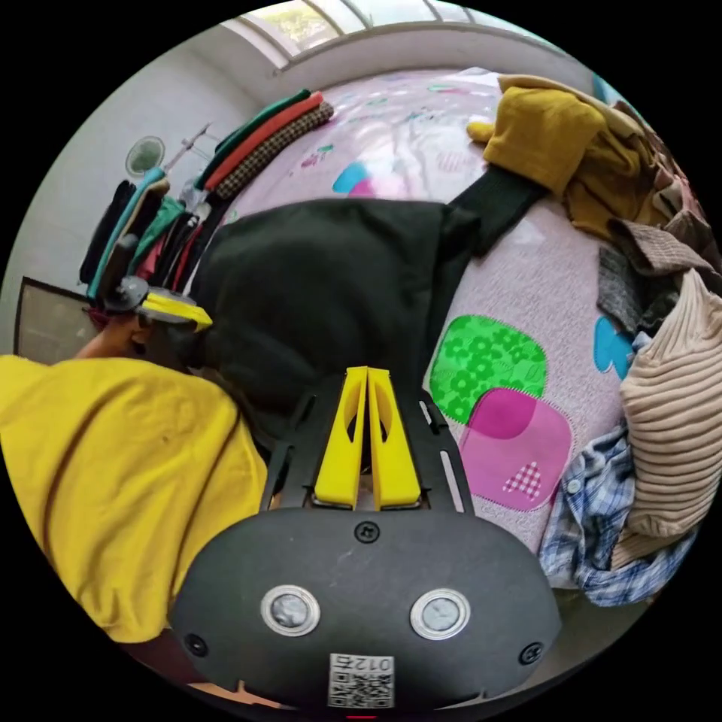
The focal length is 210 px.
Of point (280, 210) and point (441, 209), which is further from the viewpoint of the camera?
point (280, 210)

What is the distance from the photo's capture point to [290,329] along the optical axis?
252mm

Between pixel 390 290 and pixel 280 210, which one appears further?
pixel 280 210

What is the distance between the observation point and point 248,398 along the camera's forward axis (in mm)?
265

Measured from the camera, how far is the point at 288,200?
0.412 meters

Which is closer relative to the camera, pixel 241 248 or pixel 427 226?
pixel 427 226

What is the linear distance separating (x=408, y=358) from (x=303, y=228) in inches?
9.79

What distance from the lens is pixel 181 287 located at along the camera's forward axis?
0.591 m

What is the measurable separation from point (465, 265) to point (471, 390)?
158 mm

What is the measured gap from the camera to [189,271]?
586 mm

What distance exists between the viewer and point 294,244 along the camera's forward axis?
26.0 cm

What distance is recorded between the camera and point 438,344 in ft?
0.788

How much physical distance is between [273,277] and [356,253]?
121 mm

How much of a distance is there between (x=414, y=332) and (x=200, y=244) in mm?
884

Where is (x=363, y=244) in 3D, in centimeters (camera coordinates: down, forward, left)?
(-15.7, 24.1, -0.4)

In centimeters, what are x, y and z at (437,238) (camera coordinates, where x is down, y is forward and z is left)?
(-15.6, 21.6, -9.3)

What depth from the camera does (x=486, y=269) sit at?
0.748 ft

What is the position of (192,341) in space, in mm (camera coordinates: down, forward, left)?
(-52, 340, 340)

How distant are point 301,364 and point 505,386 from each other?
0.239 metres

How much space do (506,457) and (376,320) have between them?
214mm

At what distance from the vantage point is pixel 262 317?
0.867 feet
